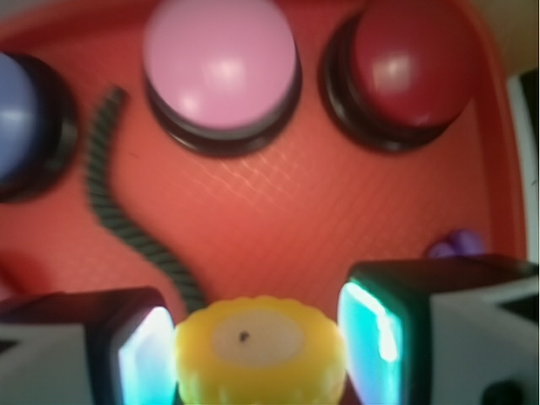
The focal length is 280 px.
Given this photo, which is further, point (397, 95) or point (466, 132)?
point (466, 132)

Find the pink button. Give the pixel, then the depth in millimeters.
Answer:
[221, 63], 120 millimeters

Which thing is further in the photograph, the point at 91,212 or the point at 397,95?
the point at 91,212

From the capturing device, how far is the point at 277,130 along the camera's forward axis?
14.8 cm

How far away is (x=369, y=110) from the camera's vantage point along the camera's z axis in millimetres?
131

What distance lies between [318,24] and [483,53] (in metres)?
0.11

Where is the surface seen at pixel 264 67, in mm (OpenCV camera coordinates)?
(4, -62, 123)

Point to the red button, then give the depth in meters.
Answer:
(405, 63), 0.120 meters

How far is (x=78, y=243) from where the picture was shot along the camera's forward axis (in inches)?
5.88

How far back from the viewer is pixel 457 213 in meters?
0.17

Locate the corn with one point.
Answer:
(257, 349)

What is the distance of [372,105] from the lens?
5.05 inches

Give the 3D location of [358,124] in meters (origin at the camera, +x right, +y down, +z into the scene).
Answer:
(0.053, -0.043, 0.143)

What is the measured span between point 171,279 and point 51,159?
90 millimetres

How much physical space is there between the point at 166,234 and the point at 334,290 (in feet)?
0.34

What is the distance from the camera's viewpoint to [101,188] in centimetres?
14.6

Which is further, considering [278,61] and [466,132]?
[466,132]

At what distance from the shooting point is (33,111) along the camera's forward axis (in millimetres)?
128

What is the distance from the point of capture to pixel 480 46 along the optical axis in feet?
0.51

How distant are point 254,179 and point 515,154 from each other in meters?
0.16
